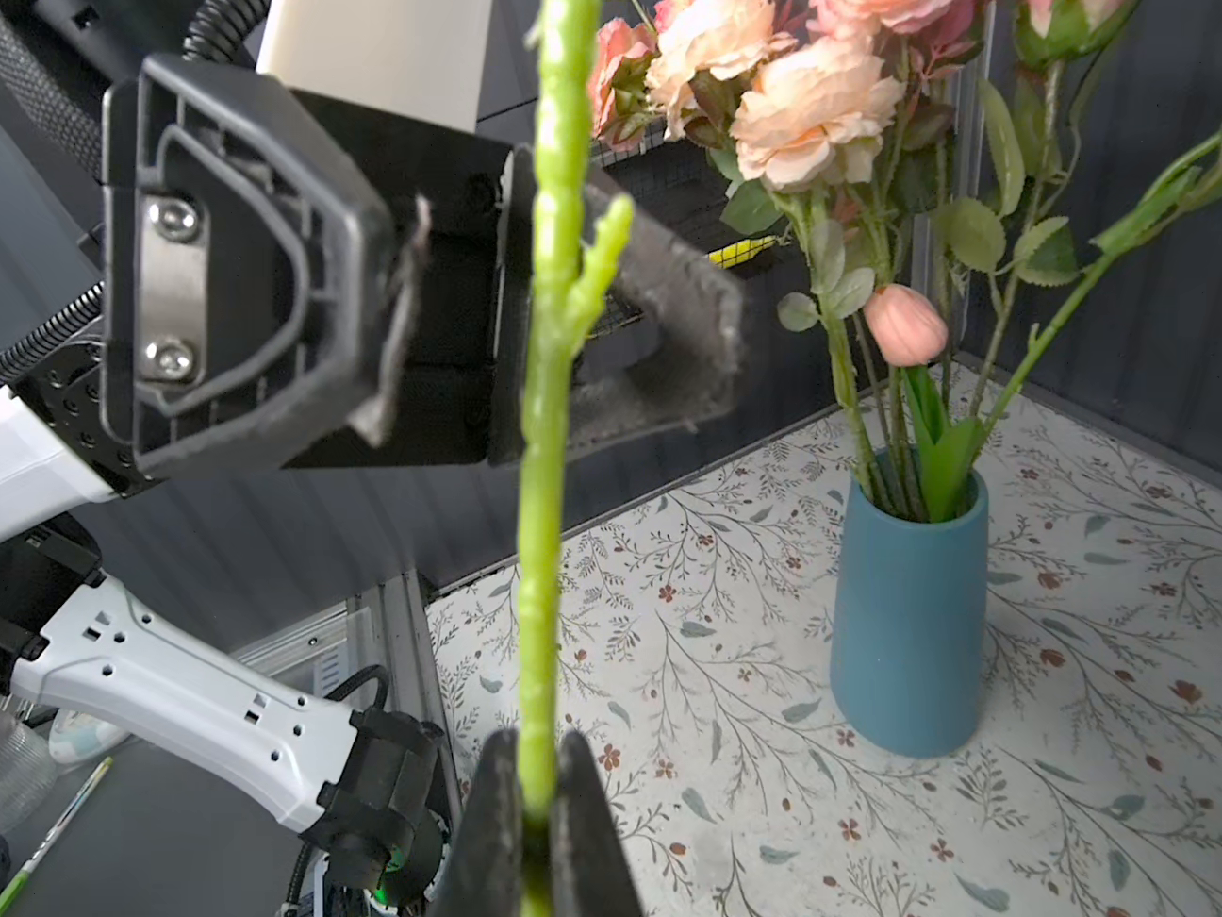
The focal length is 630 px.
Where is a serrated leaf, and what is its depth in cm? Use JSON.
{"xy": [998, 120], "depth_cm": 32.7}
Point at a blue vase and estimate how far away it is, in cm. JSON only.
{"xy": [909, 568], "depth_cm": 37.2}
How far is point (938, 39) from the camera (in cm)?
30.7
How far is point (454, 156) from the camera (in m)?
0.13
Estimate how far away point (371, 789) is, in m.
0.41
